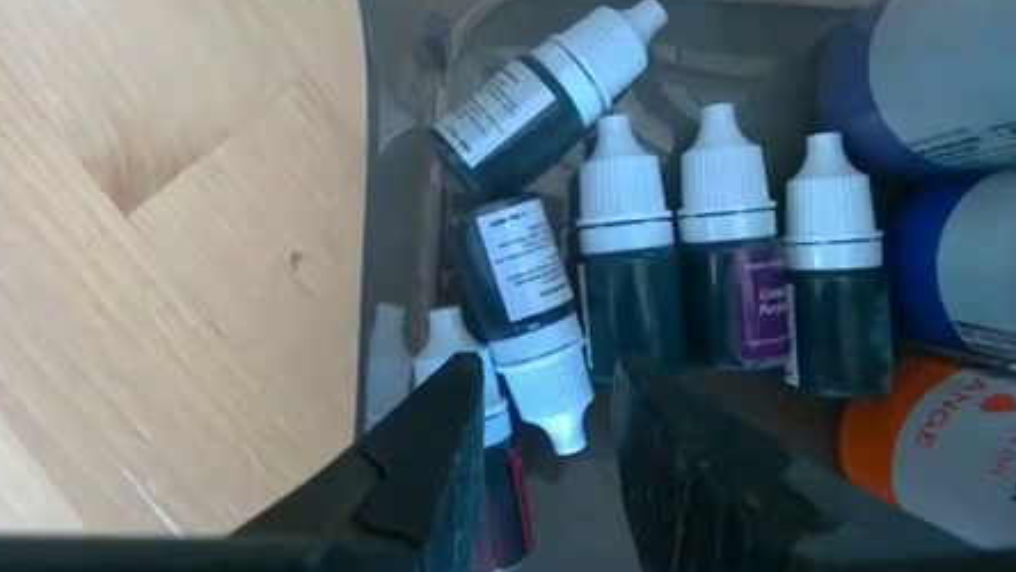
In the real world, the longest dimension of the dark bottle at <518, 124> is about 2 in.
